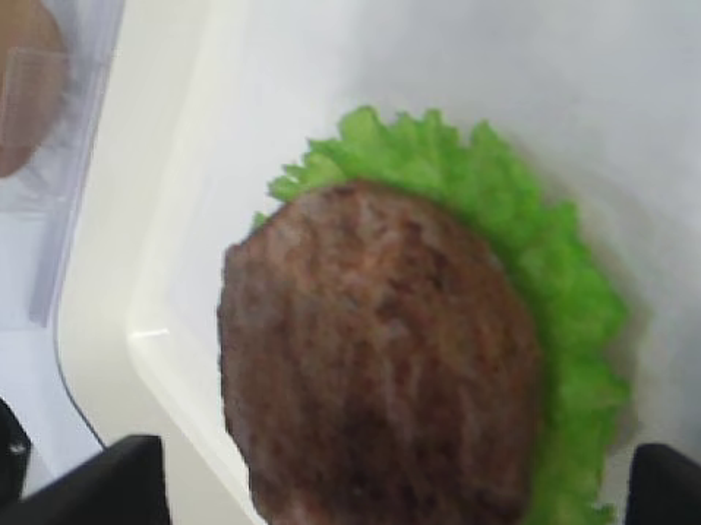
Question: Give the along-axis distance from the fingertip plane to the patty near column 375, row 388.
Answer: 21 mm along the approach axis.

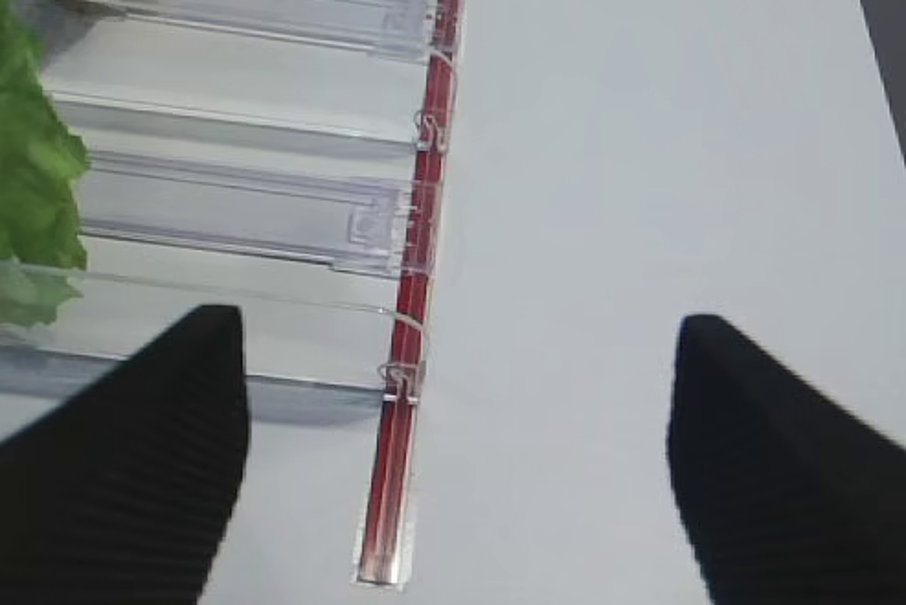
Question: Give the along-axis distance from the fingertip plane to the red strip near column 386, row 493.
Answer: 117 mm along the approach axis.

